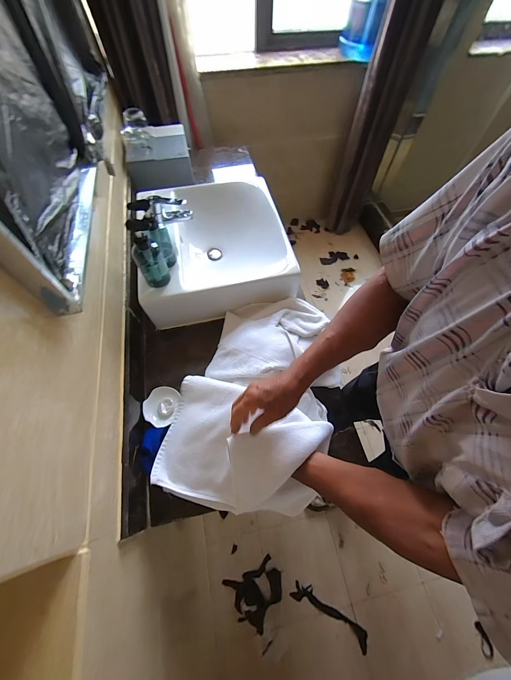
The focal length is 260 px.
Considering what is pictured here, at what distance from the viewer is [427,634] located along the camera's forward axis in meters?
1.035

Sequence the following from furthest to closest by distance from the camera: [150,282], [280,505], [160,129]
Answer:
[160,129]
[150,282]
[280,505]

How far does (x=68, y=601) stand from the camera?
35.7 centimetres

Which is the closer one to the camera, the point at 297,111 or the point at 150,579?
the point at 150,579

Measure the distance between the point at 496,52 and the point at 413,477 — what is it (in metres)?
2.278

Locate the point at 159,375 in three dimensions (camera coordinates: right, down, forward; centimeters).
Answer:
(-27.0, 10.1, 72.5)

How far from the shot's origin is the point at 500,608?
0.783 feet

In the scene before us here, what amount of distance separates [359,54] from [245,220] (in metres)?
1.183

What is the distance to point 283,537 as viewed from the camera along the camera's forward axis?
1208 millimetres

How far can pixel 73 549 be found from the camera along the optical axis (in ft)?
1.180

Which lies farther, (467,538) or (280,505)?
(280,505)

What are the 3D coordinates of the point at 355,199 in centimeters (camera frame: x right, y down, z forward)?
(72.9, -102.9, 187.1)

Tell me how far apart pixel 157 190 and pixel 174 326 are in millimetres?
469

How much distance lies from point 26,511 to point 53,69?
2.508 feet

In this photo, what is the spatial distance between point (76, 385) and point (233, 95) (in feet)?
4.944

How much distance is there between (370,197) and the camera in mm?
1920

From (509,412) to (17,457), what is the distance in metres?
0.497

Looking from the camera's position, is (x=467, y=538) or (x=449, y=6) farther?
(x=449, y=6)

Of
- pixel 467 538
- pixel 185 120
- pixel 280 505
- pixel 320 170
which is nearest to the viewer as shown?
pixel 467 538

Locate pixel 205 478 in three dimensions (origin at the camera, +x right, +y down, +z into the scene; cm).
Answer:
(-10.7, 29.5, 54.7)

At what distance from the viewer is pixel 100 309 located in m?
0.586

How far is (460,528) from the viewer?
27.7 cm

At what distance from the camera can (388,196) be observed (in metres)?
1.977
